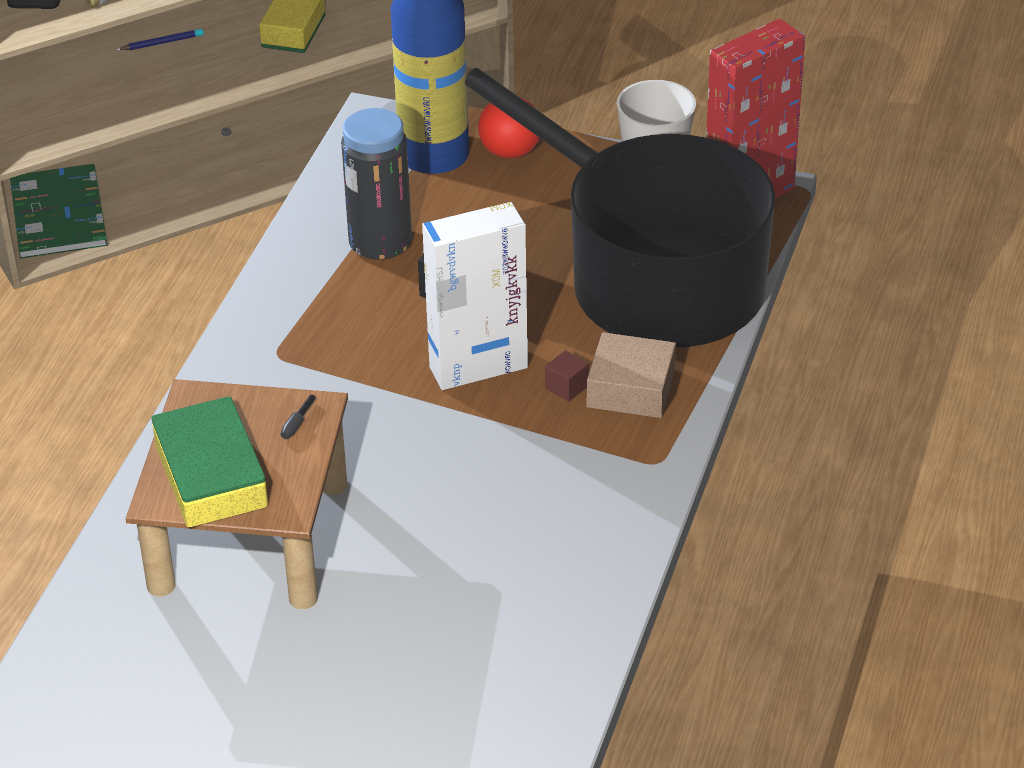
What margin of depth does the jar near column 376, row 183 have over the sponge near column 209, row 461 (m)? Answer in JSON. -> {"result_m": 0.35}
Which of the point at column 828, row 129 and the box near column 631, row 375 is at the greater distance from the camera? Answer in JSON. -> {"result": "point at column 828, row 129"}
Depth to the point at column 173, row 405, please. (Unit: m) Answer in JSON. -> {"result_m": 2.35}
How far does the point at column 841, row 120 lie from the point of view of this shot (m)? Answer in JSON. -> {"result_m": 3.86}
